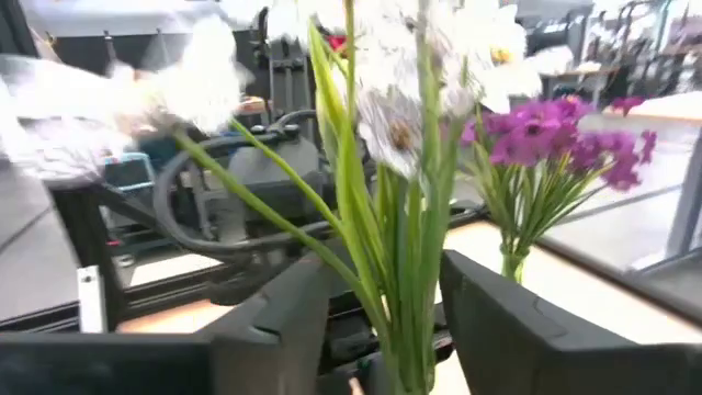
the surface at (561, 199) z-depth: 38.7 centimeters.
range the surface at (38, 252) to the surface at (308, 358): 359.3 centimeters.
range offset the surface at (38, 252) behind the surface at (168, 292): 211.2 centimeters.
